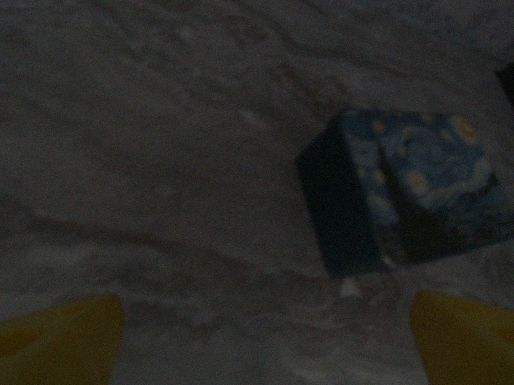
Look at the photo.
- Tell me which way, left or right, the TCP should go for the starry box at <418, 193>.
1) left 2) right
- 2)
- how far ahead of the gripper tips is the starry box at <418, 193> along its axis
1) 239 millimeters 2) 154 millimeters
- 2)
